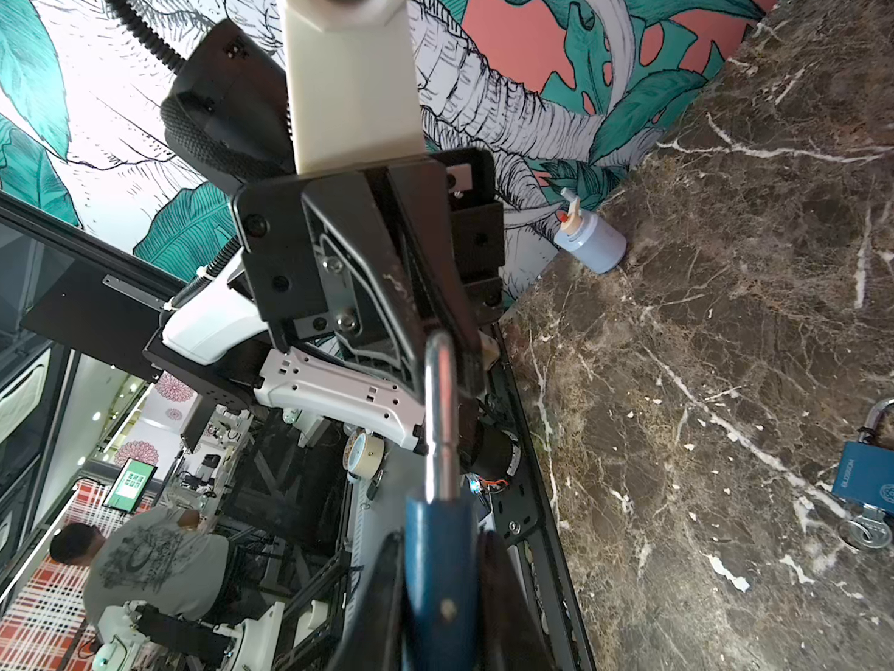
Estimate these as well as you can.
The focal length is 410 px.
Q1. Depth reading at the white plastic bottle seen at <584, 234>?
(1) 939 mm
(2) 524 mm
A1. 2

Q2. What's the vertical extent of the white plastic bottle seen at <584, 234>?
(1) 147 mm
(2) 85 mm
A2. 2

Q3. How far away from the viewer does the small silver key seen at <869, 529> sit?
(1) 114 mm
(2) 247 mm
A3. 2

